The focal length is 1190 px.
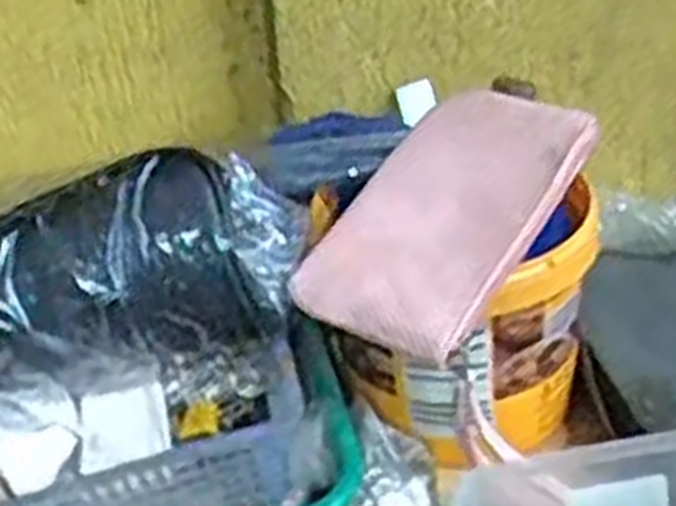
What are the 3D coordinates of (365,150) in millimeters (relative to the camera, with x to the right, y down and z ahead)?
(18, -67, 770)

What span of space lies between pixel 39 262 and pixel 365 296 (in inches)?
6.86

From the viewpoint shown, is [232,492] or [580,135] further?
[580,135]

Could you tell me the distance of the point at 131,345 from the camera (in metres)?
0.661

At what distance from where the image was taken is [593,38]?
2.703 feet

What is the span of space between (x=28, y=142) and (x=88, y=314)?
25.4cm

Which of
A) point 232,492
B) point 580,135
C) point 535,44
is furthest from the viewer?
point 535,44

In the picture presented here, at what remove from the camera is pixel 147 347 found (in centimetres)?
66.4

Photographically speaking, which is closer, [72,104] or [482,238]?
[482,238]

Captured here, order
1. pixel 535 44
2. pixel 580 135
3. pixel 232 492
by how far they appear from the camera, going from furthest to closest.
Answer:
pixel 535 44 → pixel 580 135 → pixel 232 492

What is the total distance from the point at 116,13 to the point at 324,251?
0.251m

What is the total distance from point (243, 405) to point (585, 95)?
0.339 m

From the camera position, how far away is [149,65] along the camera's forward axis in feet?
2.731

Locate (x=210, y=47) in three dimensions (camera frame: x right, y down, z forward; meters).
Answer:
(-0.088, -0.143, 0.833)

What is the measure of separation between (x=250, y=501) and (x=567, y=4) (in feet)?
1.310

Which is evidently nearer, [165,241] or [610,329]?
[165,241]

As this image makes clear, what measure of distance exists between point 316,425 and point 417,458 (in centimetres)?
6.4

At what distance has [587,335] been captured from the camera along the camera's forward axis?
779mm

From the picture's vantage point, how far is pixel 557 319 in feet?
2.388

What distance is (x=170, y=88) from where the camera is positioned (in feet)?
2.762

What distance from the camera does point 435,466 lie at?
2.350ft

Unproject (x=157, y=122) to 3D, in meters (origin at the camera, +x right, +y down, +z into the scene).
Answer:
(-0.128, -0.093, 0.857)

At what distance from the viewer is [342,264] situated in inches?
26.67
